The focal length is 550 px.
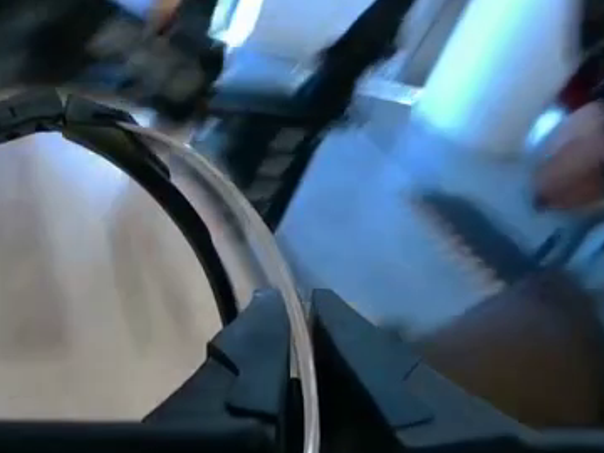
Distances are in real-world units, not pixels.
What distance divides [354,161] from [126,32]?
2.345 meters

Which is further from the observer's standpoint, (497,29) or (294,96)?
(497,29)

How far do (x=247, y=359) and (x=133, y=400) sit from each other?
0.270m

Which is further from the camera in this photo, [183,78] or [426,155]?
[426,155]

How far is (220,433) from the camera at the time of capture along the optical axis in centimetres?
3.5

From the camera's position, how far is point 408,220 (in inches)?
88.67

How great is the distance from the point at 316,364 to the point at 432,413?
0.028 m

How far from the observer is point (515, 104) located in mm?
3255

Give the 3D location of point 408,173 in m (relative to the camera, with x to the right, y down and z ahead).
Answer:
(0.494, -0.252, 2.669)

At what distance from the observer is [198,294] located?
40.7 centimetres

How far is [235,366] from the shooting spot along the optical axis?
7.0 centimetres

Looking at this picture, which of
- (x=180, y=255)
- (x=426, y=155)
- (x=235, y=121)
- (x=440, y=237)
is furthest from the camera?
(x=426, y=155)

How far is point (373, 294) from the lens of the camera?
1720 millimetres

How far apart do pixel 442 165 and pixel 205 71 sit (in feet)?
9.307

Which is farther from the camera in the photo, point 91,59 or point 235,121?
point 235,121

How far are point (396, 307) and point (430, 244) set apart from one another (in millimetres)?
512

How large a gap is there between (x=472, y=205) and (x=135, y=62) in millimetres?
2551

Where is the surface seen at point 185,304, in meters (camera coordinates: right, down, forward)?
(-0.086, 0.057, 0.392)

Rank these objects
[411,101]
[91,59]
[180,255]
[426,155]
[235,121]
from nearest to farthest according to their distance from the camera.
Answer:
1. [91,59]
2. [180,255]
3. [235,121]
4. [426,155]
5. [411,101]

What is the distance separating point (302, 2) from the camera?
10.752 feet

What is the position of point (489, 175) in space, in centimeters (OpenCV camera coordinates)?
(100.1, -28.0, 310.8)

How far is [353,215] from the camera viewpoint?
211.5cm

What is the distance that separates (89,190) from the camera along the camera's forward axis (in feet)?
1.487
